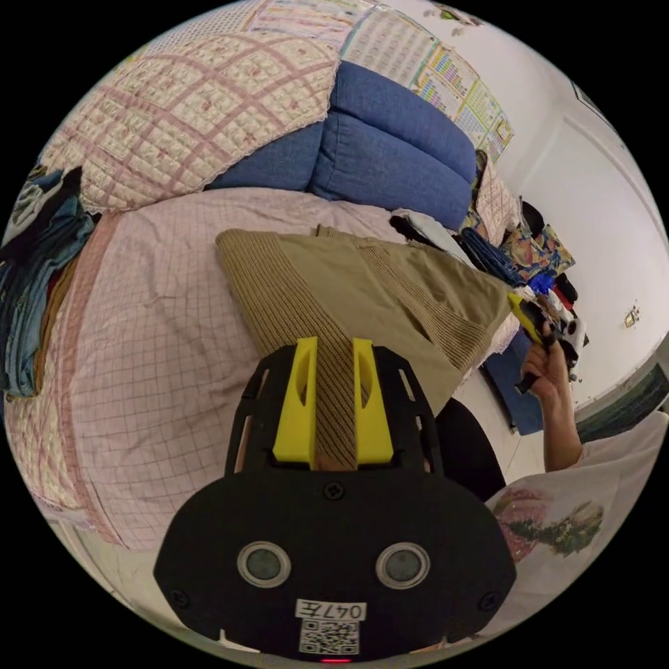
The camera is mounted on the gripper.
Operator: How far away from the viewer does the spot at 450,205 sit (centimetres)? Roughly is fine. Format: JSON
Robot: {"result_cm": 130}
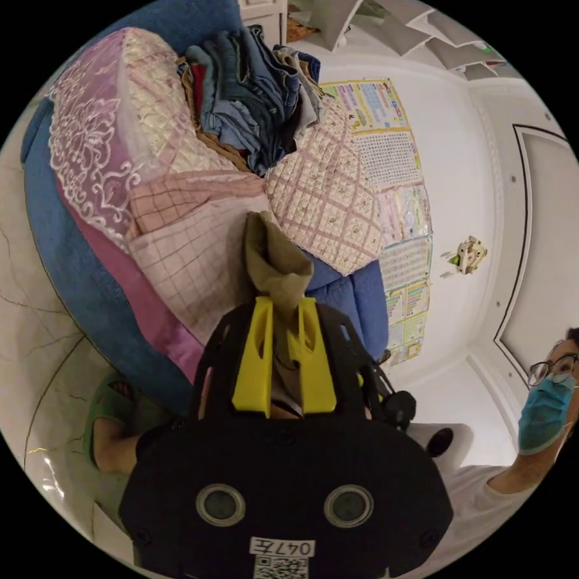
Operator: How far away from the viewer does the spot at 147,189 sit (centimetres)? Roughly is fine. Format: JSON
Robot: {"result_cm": 22}
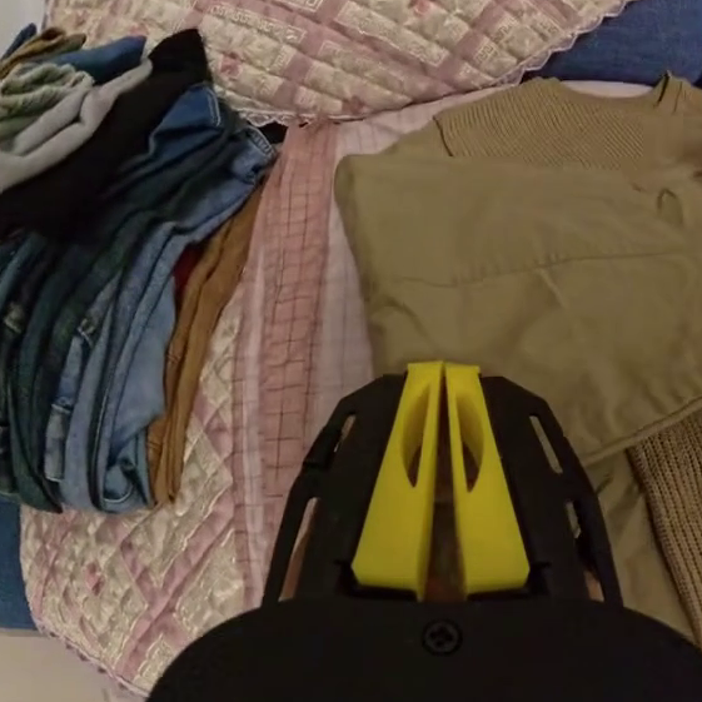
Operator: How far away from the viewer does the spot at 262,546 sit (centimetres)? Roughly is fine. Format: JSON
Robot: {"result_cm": 37}
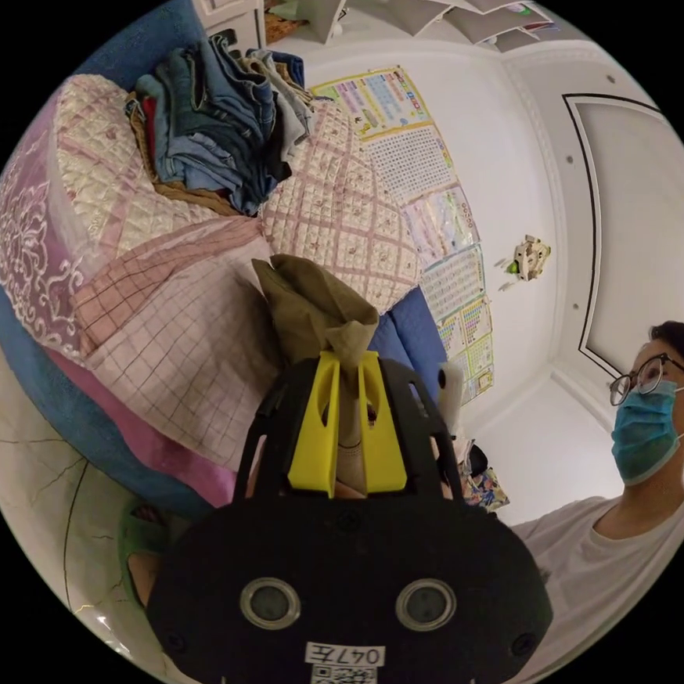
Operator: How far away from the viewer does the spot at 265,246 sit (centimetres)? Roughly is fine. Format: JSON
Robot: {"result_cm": 107}
